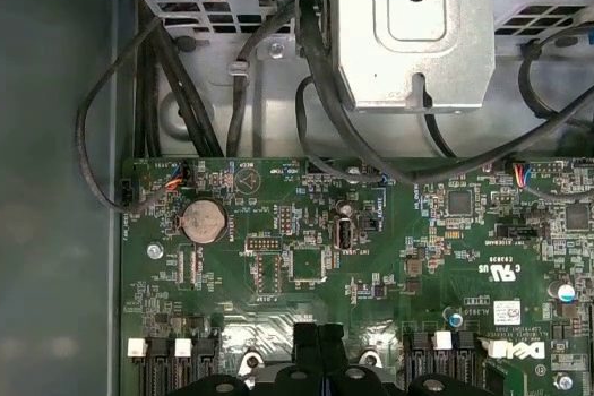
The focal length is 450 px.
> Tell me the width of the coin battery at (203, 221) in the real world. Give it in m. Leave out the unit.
0.021
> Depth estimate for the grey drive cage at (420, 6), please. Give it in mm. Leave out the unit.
137
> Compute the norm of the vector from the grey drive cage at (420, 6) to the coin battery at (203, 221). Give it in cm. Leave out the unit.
13.1
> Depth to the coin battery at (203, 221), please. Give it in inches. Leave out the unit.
8.2
